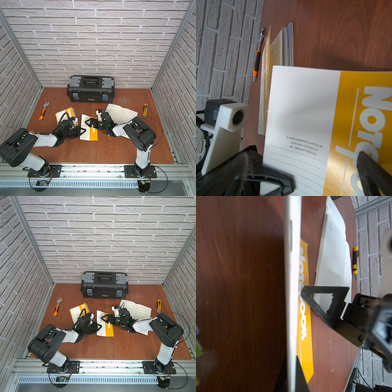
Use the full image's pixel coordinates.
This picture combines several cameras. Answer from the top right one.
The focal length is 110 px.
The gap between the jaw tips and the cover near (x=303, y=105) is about 5cm.
